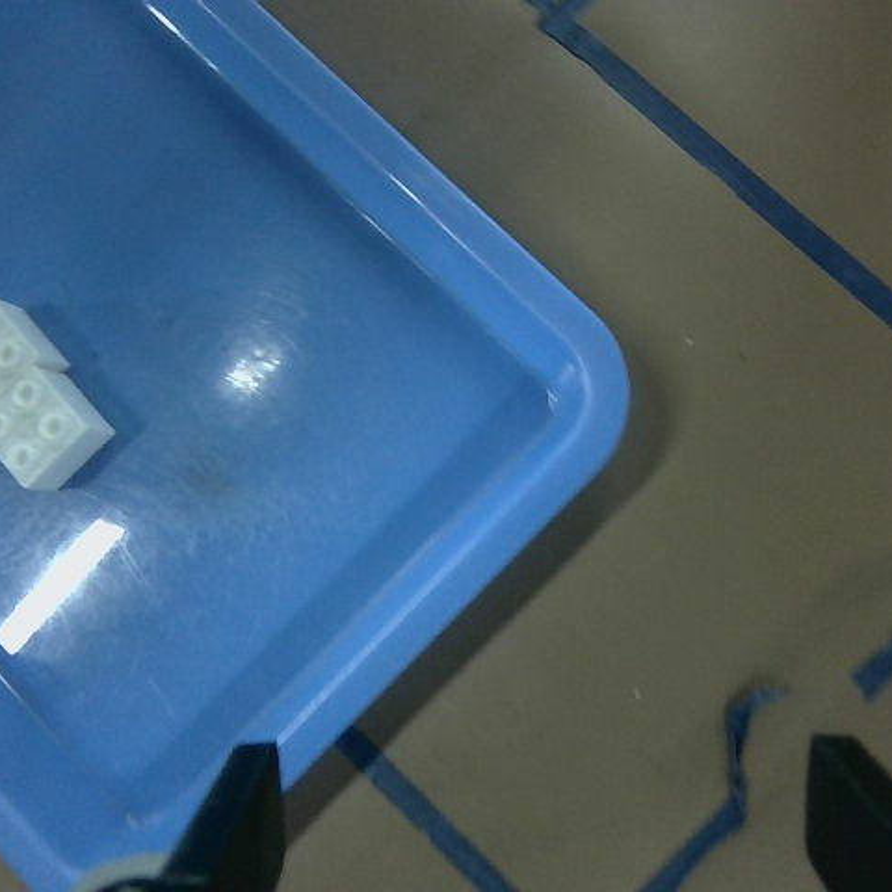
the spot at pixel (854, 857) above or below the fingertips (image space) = below
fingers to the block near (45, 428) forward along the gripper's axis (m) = 0.151
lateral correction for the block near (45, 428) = left
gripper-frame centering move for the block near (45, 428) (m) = left: 0.164; up: 0.048
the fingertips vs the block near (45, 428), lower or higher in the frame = lower
